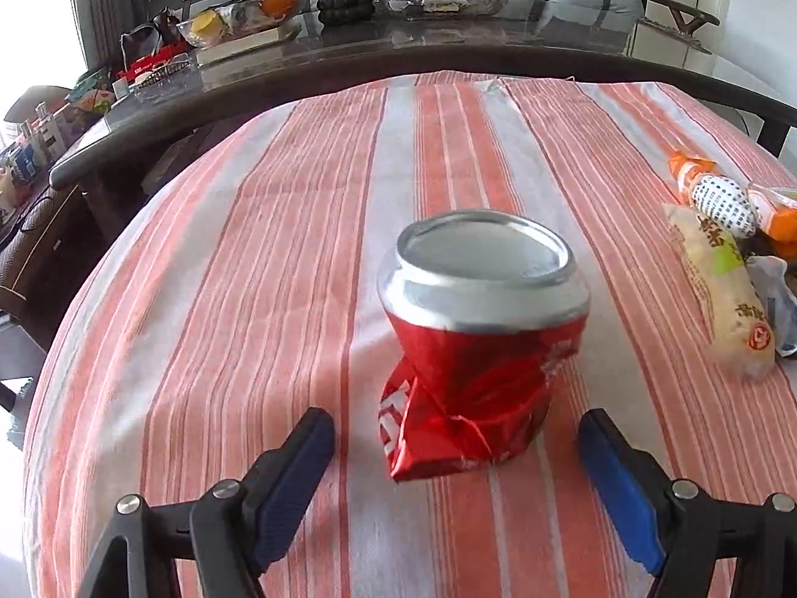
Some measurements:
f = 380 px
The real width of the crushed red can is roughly 44 millimeters.
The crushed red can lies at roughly 81 millimeters from the camera.
